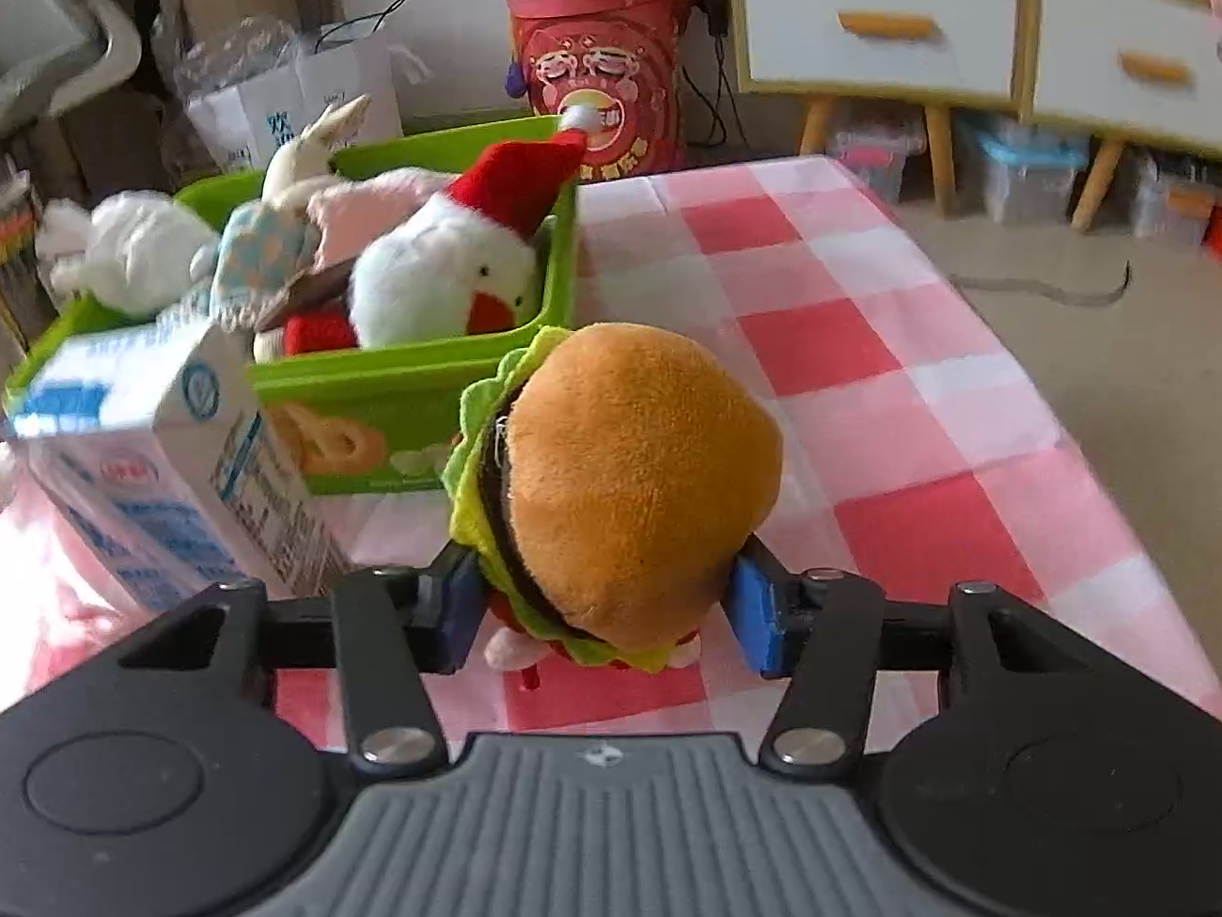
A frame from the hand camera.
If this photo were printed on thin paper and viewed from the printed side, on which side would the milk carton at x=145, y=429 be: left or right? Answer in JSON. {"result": "left"}
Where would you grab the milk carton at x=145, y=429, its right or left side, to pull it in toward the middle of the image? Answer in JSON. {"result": "right"}
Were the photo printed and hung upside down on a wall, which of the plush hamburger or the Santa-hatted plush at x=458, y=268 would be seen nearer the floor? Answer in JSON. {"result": "the Santa-hatted plush"}
